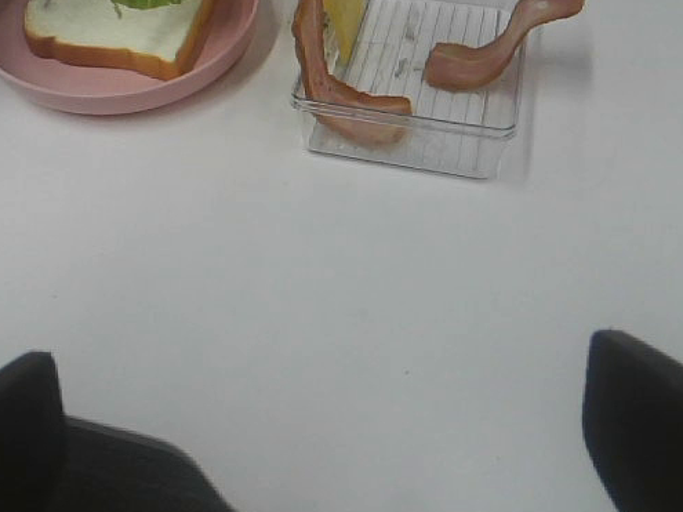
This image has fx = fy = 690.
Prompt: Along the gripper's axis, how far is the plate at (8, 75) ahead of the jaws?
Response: 35.2 centimeters

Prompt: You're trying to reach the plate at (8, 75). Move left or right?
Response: left

